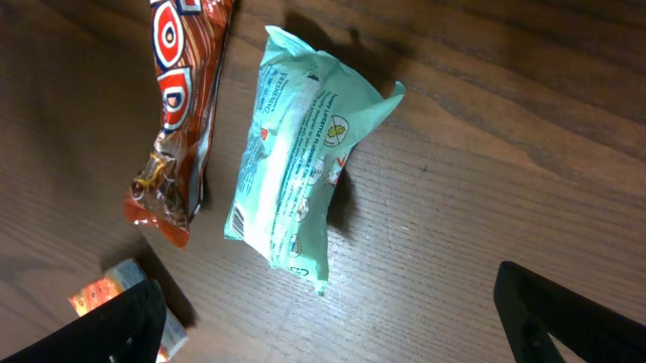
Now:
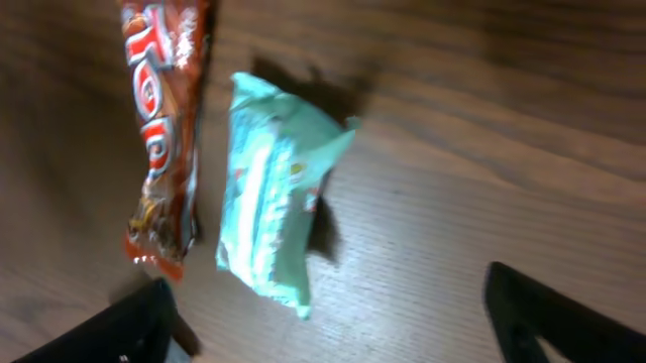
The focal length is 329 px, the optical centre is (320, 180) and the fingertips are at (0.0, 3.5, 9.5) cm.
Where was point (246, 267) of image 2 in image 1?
[265, 235]
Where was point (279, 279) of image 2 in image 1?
[299, 251]
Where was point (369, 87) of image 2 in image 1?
[410, 53]
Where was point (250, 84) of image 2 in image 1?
[284, 39]
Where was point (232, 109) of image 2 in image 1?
[262, 64]
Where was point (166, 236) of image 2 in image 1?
[173, 198]
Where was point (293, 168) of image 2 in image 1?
[331, 131]
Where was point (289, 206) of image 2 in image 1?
[320, 172]
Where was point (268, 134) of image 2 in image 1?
[303, 93]
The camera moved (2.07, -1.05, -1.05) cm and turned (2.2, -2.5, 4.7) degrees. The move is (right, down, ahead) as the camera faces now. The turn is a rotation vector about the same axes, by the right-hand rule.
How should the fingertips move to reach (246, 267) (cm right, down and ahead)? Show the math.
Match in image 1: (265, 235)
Lens distortion: small
Corrected for the turn = (265, 235) rotated by (-2.2, 2.5, -4.7) degrees = (284, 251)
Shift in x = 284 - 246 = 38 px
Pixels from centre = 284 - 320 = -36 px
Depth = (focal length × move right - pixels from centre × move ahead) / shift = (329 × 2.07 - (-36) × (-1.05)) / 38 = (681.03 - 37.8) / 38 = 643.23 / 38 = 16.9 cm
Right of the camera = (x - centre x) × depth / focal length = (246 - 320) × 16.9 / 329 = -3.8 cm
Down from the camera = (y - centre y) × depth / focal length = (267 - 180) × 16.9 / 329 = 4.5 cm
From the fingertips = (right, down, depth) - fingertips = (-3.8, 4.5, 16.9) - (0.0, 3.5, 9.5) = (-3.8, 1.0, 7.4) cm
Between the fingers? no
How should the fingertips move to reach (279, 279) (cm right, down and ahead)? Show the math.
Match in image 1: (299, 251)
Lens distortion: small
Corrected for the turn = (299, 251) rotated by (-2.2, 2.5, -4.7) degrees = (320, 265)
Shift in x = 320 - 279 = 41 px
Pixels from centre = 320 - 320 = 0 px
Depth = (focal length × move right - pixels from centre × move ahead) / shift = (329 × 2.07 - 0 × (-1.05)) / 41 = (681.03 - 0) / 41 = 681.03 / 41 = 16.6 cm
Right of the camera = (x - centre x) × depth / focal length = (279 - 320) × 16.6 / 329 = -2.1 cm
Down from the camera = (y - centre y) × depth / focal length = (279 - 180) × 16.6 / 329 = 5.0 cm
From the fingertips = (right, down, depth) - fingertips = (-2.1, 5.0, 16.6) - (0.0, 3.5, 9.5) = (-2.1, 1.5, 7.1) cm
Between the fingers? no
